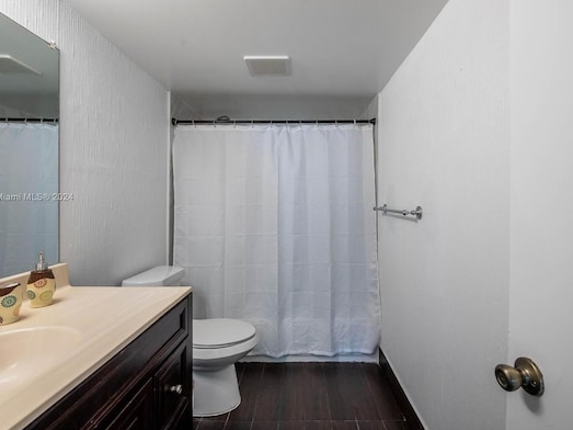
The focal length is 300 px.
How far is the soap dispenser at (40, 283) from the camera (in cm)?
104.0
